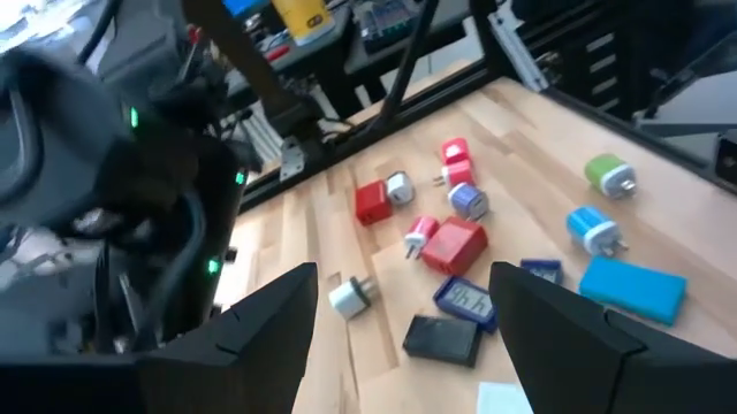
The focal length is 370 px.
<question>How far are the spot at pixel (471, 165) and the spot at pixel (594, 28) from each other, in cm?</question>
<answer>39.2 centimeters</answer>
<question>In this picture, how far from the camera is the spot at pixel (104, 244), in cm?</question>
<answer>18.3 centimeters</answer>
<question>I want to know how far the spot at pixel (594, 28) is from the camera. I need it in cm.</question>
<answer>63.6 centimeters</answer>
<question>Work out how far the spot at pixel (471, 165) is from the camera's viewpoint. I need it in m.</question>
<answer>0.484 meters</answer>
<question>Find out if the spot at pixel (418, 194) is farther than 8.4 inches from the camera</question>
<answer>yes</answer>
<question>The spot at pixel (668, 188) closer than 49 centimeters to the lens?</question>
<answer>yes</answer>
